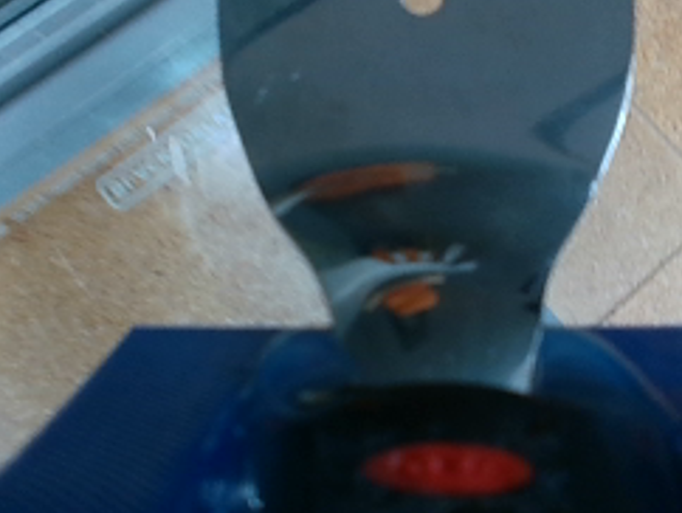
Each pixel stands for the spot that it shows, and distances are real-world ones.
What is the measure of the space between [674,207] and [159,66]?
9.02 inches

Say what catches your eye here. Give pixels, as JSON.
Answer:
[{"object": "blue-handled spatula", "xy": [424, 145]}]

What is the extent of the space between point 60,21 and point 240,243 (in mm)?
116

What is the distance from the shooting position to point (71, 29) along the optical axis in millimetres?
265

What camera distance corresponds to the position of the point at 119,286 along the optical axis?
0.337m

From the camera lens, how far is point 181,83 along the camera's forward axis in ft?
0.941

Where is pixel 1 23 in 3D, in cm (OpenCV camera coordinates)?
(-9.7, -6.7, 24.9)

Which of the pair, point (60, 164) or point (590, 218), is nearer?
point (60, 164)

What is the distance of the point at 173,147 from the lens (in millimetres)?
289

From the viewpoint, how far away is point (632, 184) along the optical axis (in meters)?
0.375

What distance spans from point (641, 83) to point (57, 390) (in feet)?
0.912

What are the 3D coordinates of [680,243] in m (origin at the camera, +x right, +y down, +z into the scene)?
(0.147, -0.006, 0.374)

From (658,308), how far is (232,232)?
18.2 centimetres

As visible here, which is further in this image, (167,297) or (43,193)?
(167,297)

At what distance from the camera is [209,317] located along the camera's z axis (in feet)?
1.117

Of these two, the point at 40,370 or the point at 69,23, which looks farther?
the point at 40,370

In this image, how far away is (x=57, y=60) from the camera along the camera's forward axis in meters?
0.269

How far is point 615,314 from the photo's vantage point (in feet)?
1.194
